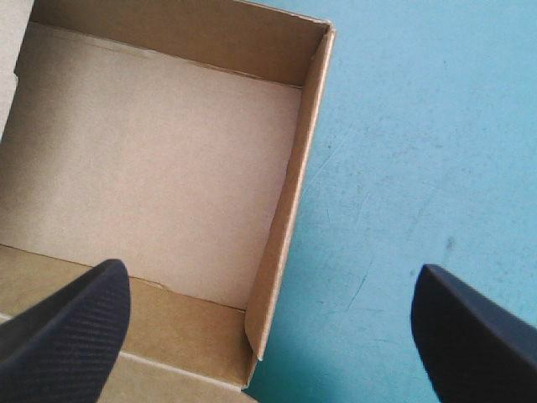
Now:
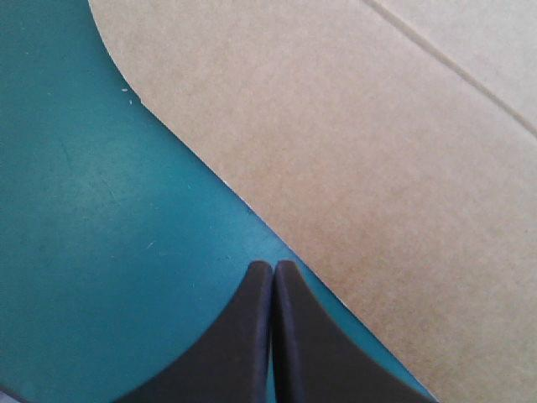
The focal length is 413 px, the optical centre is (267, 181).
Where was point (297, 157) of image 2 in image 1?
out of view
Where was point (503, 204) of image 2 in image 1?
out of view
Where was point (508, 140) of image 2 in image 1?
out of view
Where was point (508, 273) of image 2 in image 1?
out of view
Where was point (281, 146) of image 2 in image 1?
out of view
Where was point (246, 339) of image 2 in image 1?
on the gripper
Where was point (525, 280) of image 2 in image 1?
out of view
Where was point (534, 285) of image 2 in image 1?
out of view
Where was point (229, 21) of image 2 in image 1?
out of view
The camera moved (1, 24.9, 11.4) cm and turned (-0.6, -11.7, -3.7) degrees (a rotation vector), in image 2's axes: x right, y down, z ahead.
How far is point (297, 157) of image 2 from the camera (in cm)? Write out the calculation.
Same point in image 1: out of view, so can't triangulate
Depth by eye ≈ 18.8 cm
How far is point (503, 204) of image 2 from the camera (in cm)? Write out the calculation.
Same point in image 1: out of view, so can't triangulate
Depth by eye ≈ 17.0 cm
